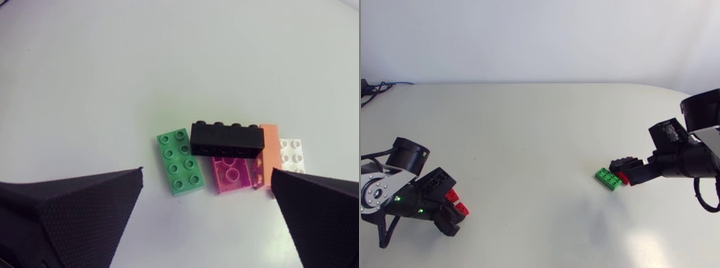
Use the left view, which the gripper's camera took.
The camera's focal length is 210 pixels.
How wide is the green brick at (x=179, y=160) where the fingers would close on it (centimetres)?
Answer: 3.1 cm
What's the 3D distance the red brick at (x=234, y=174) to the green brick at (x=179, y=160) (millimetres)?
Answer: 54 mm
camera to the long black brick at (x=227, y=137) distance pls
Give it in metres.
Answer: 0.174 m
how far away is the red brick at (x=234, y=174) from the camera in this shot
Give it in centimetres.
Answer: 19.7 cm
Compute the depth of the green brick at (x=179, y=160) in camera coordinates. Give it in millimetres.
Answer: 200 mm
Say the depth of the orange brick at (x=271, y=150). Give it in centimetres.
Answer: 19.8 cm
